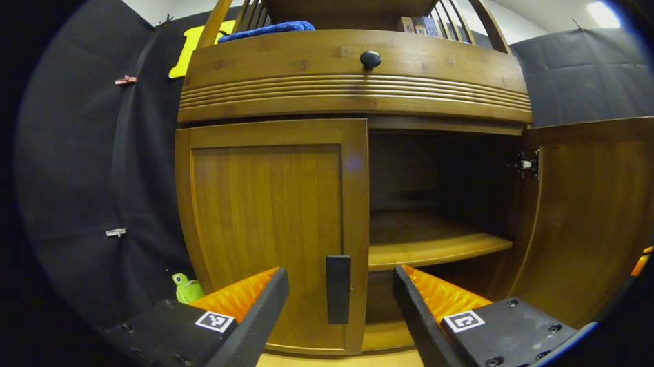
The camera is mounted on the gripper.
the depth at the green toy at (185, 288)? 40.0 centimetres.
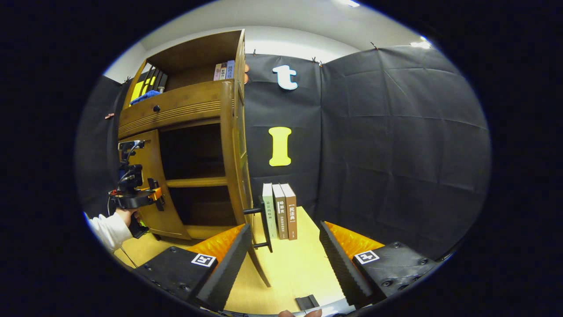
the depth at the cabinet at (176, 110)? 34.3 centimetres.
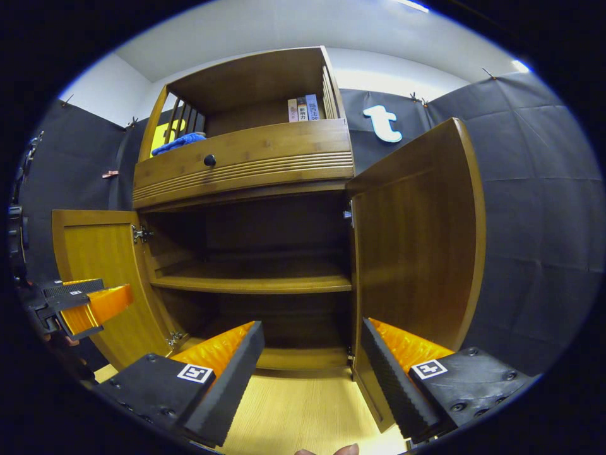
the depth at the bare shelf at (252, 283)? 45.4 centimetres.
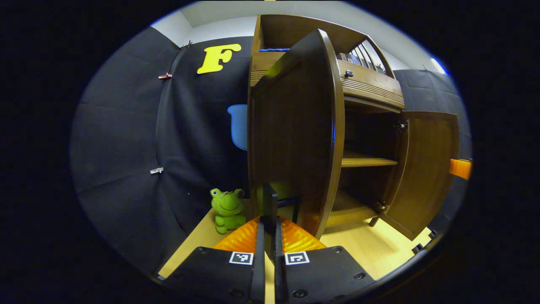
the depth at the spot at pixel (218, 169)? 62.2 centimetres.
